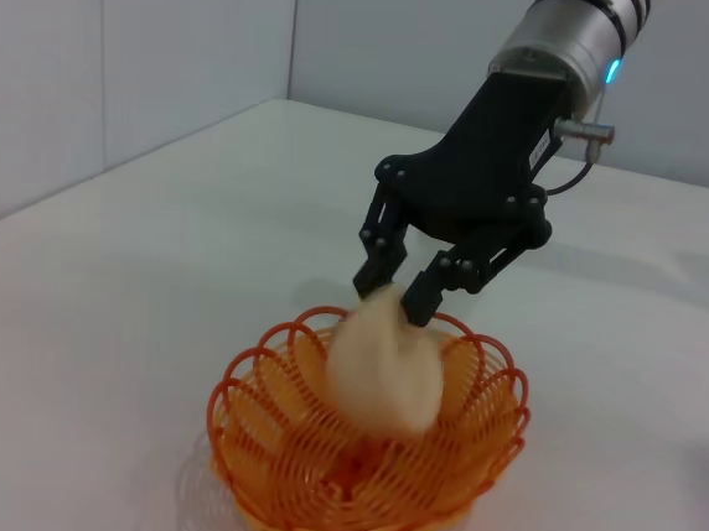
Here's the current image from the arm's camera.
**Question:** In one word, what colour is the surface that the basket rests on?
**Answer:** White

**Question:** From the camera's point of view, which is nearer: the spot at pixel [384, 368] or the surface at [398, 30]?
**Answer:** spot at pixel [384, 368]

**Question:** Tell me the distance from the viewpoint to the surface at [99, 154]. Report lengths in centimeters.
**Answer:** 63.7

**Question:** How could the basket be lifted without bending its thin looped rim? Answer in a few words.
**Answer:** Support it from underneath

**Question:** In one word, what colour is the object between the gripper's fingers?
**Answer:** Beige

